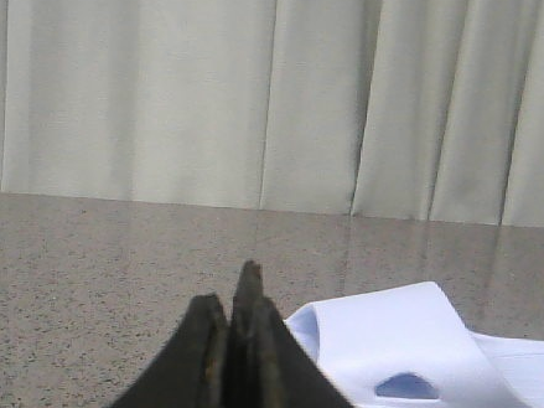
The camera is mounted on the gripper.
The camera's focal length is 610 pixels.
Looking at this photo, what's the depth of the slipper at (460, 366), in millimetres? 306 millimetres
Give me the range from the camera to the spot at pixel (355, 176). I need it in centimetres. 77.9 centimetres
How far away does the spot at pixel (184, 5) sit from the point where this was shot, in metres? 0.707 metres
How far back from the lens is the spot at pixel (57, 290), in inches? 18.0 inches
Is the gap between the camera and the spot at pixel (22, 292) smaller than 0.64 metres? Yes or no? yes
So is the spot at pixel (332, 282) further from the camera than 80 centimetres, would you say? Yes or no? no
